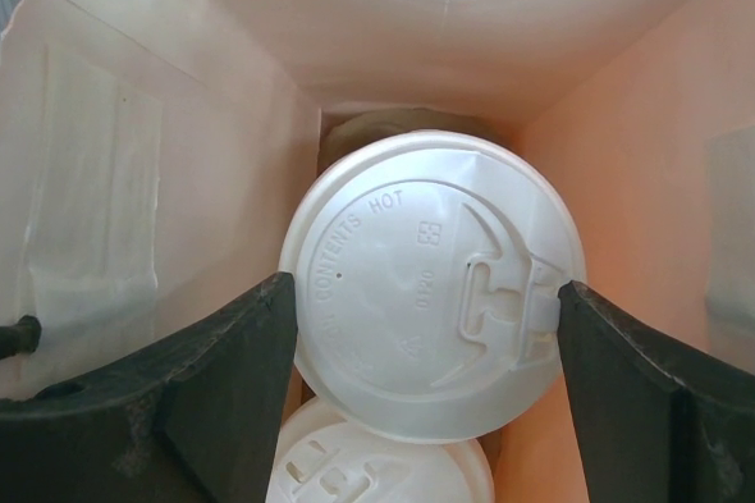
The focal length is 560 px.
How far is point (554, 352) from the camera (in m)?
0.147
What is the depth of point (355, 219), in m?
0.146
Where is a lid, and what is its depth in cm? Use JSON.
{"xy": [431, 257], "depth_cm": 14.8}
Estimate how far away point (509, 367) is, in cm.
14.6
